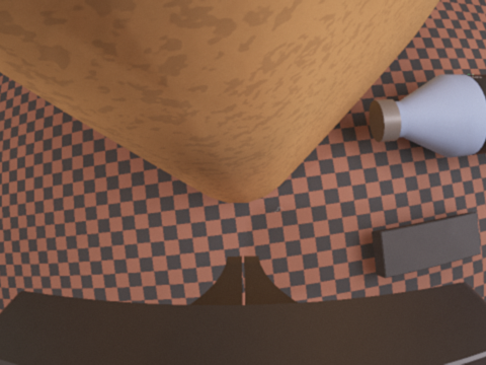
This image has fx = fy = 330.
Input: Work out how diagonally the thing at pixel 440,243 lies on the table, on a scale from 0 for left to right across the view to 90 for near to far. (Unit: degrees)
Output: 7°
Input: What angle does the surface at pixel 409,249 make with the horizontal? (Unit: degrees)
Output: 0°
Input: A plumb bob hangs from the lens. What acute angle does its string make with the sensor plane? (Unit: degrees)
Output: 81°
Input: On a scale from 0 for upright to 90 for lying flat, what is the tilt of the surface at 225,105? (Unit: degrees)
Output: 0°
